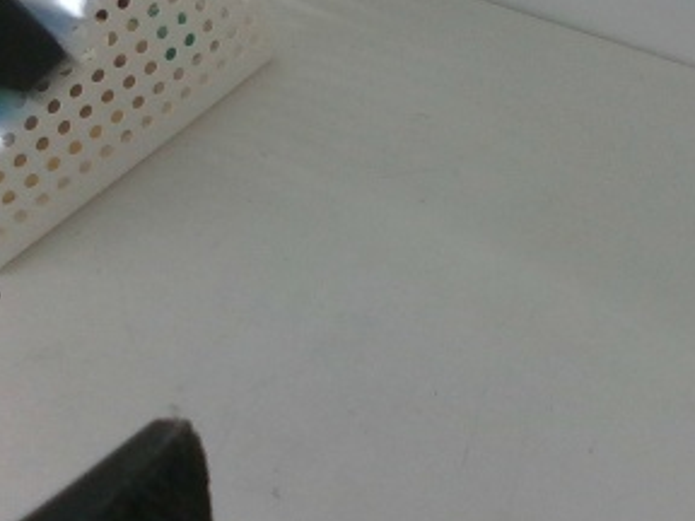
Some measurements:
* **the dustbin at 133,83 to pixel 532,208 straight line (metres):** 0.244
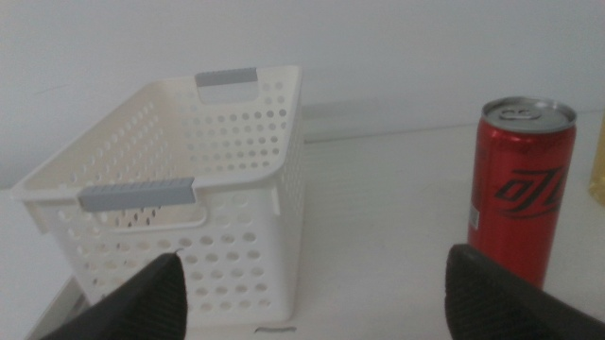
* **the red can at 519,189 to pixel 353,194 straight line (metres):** 0.243
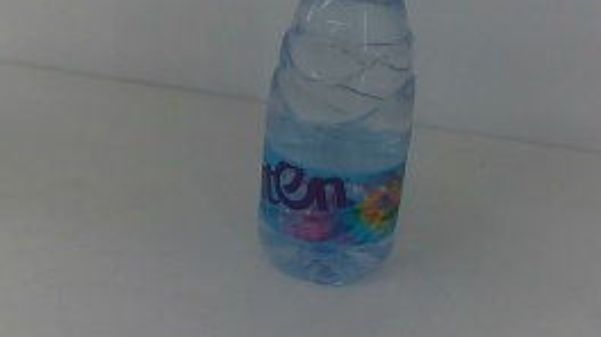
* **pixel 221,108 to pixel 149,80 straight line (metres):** 0.059
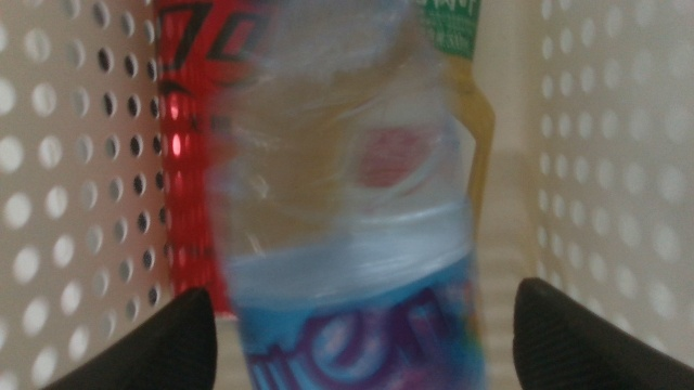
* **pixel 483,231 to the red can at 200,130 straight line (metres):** 0.136
